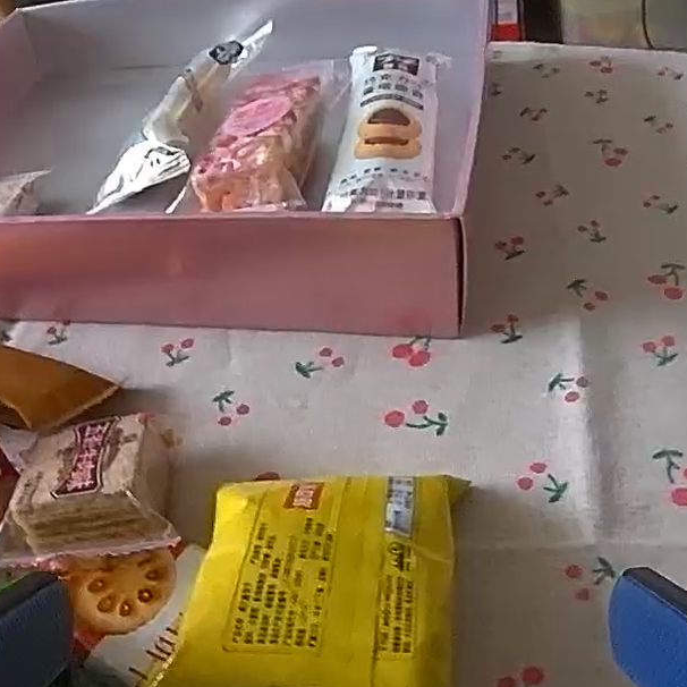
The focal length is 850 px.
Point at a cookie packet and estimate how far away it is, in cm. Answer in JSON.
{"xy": [395, 105], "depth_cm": 29.8}
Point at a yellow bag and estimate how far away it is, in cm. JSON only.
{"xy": [319, 622], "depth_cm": 15.1}
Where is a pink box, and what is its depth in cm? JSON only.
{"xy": [60, 81], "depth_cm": 41.7}
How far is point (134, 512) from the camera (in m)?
0.192
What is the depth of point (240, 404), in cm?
24.6
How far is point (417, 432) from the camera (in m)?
0.229
